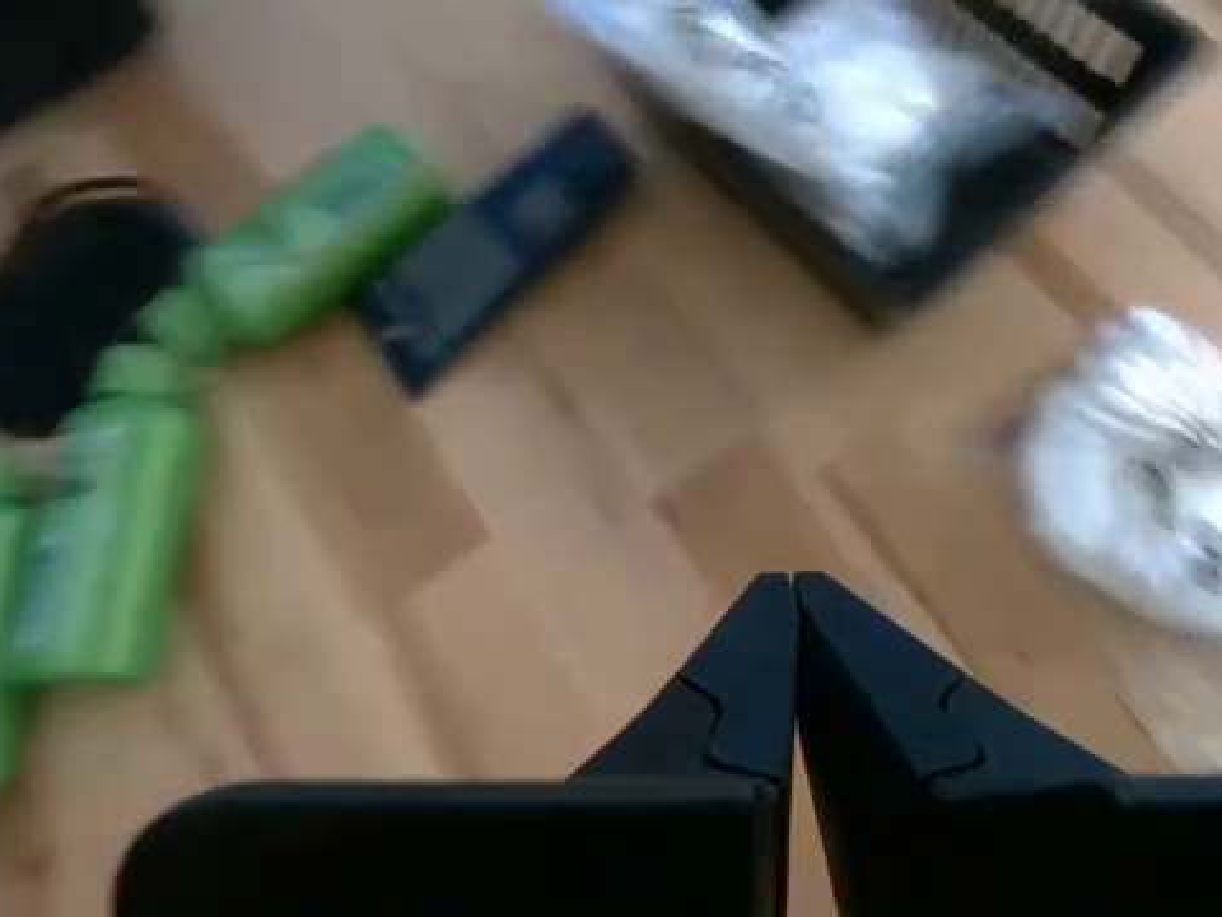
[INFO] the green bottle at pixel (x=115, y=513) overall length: 3.9 inches
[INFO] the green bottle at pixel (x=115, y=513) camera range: 9.0 inches
